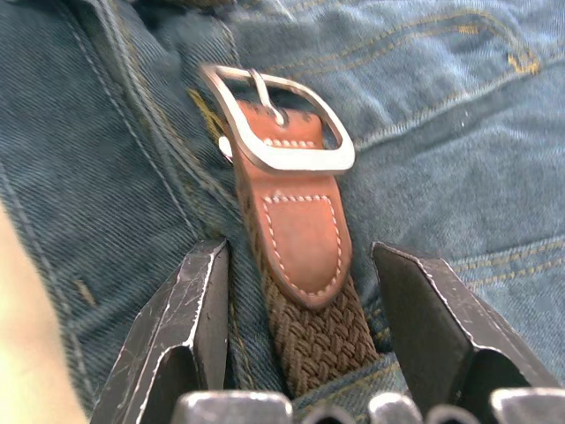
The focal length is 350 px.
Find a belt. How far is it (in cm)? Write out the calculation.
Pixel: (289, 196)
Edge pixels: (267, 75), (347, 372)
Apparent size = sqrt((347 - 267)**2 + (372 - 75)**2) = 308 px
True size ~ 9.4 cm
Depth = focal length * true size / apparent size = 350 * 9.4 / 308 = 10.7 cm
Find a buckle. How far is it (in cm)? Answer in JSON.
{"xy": [274, 159], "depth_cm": 9.3}
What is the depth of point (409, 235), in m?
0.116
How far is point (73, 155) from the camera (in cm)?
10.0
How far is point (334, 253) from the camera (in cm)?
9.9
